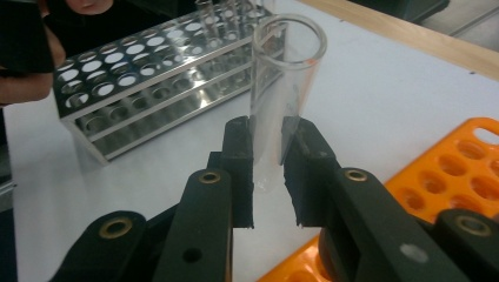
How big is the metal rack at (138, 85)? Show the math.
Real size ≈ 20.7 cm
Opposite edges: (64, 123), (253, 25)
Size in pixels = √((253 - 64)² + (123 - 25)²) = 213 px
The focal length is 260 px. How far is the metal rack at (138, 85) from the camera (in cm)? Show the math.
Distance from the camera = focal length × real size / size in pixels = 260 × 20.7 / 213 = 25.3 cm
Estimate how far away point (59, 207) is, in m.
0.24
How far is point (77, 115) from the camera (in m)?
0.22
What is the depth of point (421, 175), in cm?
17.4
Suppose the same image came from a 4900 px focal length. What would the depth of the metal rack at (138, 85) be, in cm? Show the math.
Distance from the camera = focal length × real size / size in pixels = 4900 × 20.7 / 213 = 476.2 cm
